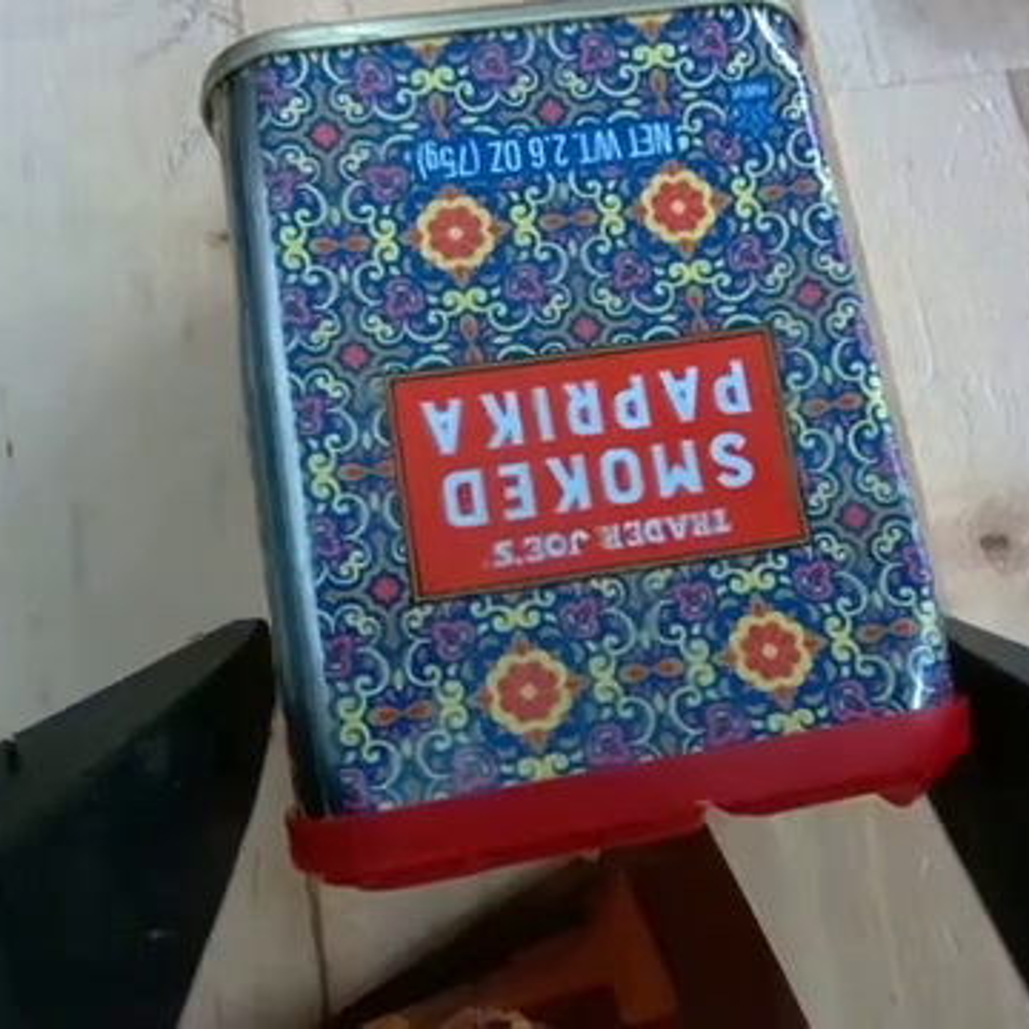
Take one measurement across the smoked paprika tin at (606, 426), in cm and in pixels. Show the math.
Real size ≈ 5.3 cm
Edge pixels: (256, 467), (880, 394)
Apparent size = sqrt((880 - 256)^2 + (467 - 394)^2) = 628 px
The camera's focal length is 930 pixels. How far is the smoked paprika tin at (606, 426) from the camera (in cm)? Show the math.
Depth = focal length * real size / apparent size = 930 * 5.3 / 628 = 7.8 cm
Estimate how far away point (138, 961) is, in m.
0.08
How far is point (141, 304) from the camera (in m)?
0.14
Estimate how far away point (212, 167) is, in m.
0.14
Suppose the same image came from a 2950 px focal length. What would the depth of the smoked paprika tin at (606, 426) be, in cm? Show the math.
Depth = focal length * real size / apparent size = 2950 * 5.3 / 628 = 24.9 cm
